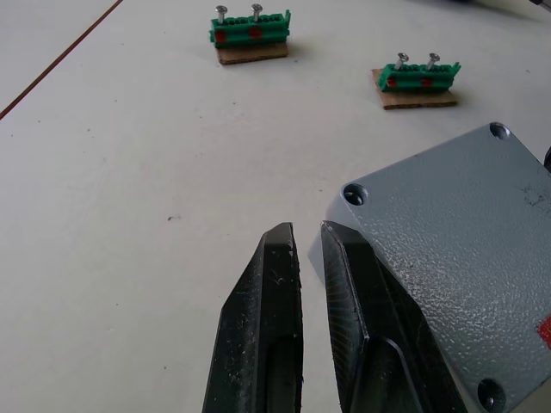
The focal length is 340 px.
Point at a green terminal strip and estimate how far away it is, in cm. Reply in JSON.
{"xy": [236, 32], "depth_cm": 19.4}
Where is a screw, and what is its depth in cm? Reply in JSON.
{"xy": [435, 58], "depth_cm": 19.5}
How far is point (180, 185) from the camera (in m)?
0.162
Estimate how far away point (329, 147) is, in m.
0.185
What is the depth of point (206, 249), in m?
0.149
